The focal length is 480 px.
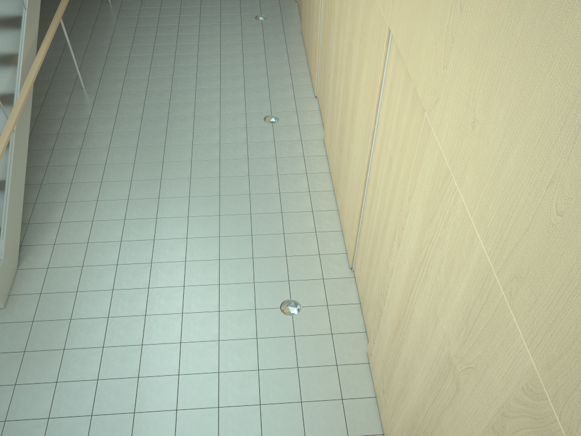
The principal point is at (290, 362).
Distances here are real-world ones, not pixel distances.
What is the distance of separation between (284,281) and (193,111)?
10.3 ft

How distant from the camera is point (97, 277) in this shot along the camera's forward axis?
4.49 m

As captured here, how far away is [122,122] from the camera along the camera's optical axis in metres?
5.94

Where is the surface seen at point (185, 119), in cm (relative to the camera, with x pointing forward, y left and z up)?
(599, 131, 302)

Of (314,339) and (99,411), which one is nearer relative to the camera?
(99,411)

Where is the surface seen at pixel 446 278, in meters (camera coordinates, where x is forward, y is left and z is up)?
(2.22, -0.72, 0.39)

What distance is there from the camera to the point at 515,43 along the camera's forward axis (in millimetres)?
1530

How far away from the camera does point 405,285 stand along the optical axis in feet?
9.32

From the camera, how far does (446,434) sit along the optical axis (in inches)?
91.7

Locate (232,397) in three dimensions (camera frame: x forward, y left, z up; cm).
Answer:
(379, 46, -28)

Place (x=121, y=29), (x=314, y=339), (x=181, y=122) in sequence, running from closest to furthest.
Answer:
1. (x=314, y=339)
2. (x=181, y=122)
3. (x=121, y=29)

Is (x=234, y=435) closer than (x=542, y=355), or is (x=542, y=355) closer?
(x=542, y=355)

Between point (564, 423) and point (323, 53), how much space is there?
563 cm

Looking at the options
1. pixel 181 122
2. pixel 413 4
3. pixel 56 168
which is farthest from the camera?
pixel 181 122

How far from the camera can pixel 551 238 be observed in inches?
55.3

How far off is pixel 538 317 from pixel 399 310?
4.99ft

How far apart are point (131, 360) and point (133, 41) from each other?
577 centimetres

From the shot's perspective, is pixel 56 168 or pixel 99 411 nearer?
pixel 99 411

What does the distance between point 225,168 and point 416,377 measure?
12.5 feet

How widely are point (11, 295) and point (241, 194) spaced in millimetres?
2473

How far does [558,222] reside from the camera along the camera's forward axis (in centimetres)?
137

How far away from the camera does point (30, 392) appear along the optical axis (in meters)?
3.80

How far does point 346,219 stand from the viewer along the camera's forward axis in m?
4.62
